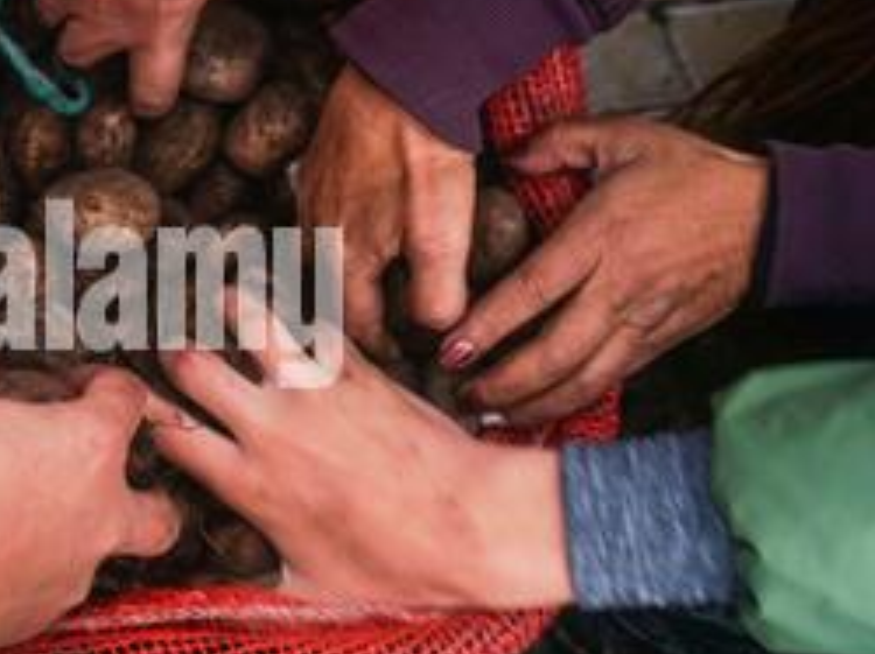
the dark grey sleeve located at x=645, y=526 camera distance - 91.7 cm.
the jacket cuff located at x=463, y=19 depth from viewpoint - 95.5 cm.
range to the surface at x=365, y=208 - 100.4 cm.
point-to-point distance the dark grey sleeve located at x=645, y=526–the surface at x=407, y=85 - 22.3 cm.
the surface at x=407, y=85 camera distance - 97.4 cm.
